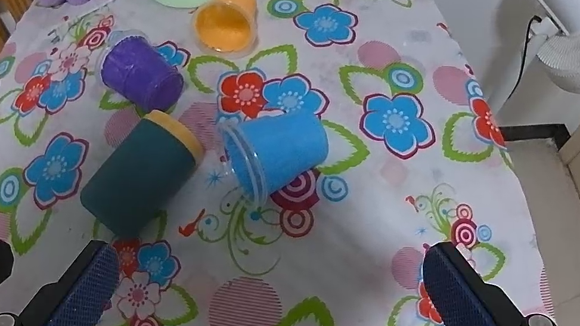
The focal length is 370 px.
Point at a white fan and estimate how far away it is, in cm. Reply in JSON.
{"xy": [579, 50], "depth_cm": 49.8}
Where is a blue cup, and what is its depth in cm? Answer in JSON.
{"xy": [267, 150], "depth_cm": 28.4}
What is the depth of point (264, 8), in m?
0.497
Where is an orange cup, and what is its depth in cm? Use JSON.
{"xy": [225, 24], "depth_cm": 43.0}
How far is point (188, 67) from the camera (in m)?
0.434
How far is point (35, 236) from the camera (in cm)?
31.3
